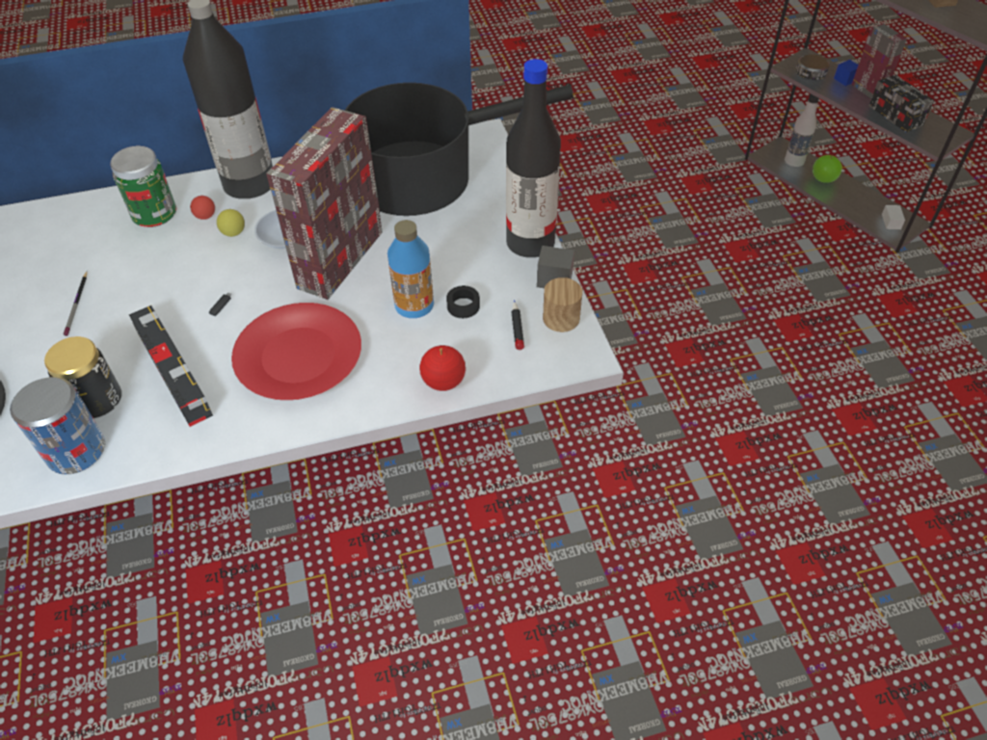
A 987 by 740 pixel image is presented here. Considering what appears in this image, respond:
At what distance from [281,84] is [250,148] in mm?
368

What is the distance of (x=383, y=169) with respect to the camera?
1.334 meters

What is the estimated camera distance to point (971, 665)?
5.718 ft

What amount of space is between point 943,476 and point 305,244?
1580 mm

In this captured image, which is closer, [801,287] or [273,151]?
[273,151]

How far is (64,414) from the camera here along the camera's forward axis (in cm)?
102.7

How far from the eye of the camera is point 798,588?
1.851 meters

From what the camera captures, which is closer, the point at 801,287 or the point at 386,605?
the point at 386,605

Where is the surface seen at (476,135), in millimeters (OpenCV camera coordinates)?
(-29, -409, 1537)

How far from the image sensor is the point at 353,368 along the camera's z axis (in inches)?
46.62

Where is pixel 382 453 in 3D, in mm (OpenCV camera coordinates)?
(-263, 197, 2078)

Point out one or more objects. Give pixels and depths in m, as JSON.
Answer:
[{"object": "ball", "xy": [202, 207], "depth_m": 1.375}, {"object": "marker", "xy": [517, 327], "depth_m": 1.232}]

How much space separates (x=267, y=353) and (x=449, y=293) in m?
0.269

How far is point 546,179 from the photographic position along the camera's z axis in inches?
48.45

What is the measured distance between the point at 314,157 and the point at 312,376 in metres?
0.290

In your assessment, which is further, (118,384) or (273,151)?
(273,151)

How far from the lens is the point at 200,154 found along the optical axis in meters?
1.742

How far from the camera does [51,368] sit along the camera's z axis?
42.63 inches
